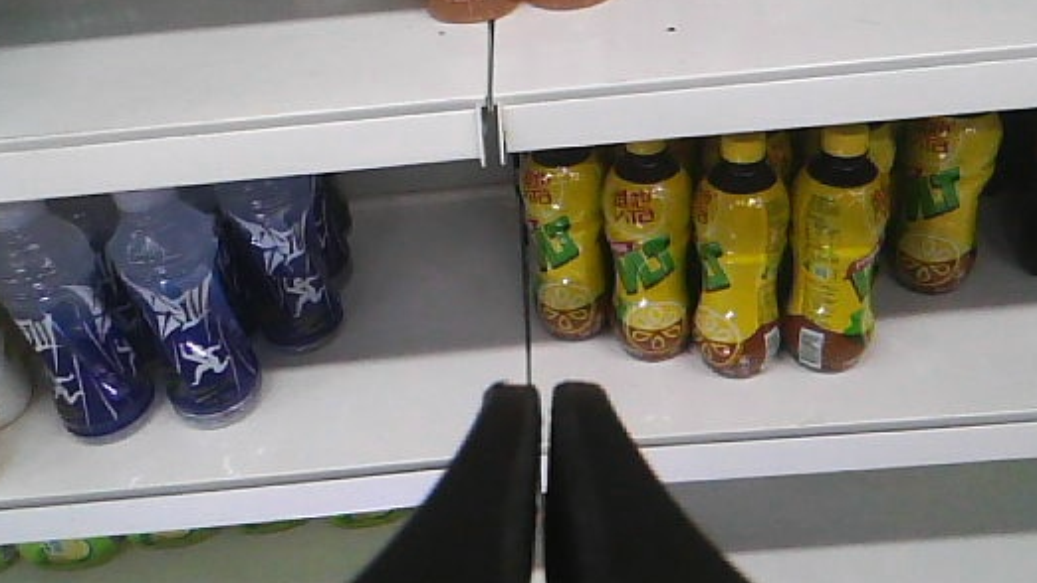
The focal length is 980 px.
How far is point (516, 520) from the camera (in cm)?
8.5
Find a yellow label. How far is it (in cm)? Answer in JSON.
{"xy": [839, 223], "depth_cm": 67.8}
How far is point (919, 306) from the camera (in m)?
0.814
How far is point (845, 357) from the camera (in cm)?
74.6
